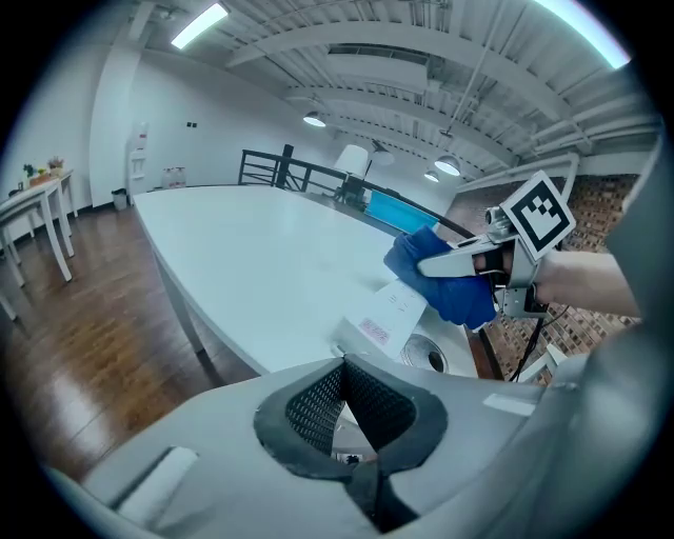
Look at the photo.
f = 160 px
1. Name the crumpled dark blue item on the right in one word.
Cloth
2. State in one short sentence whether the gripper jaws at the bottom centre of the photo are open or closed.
The jaws are partly open, with a gap between them.
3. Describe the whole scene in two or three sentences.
A fisheye view shows a bright room with a large white table, a dark wooden floor and a white ceiling with exposed beams and hanging lamps. On the right, a person's arm with a gripper device bearing a black-and-white square marker holds a bunched blue cloth over the table. A brick wall is behind the arm, and another white table with small plants stands at the far left.
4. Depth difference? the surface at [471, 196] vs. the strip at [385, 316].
301.3 cm
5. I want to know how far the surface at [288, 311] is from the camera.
14.9 cm
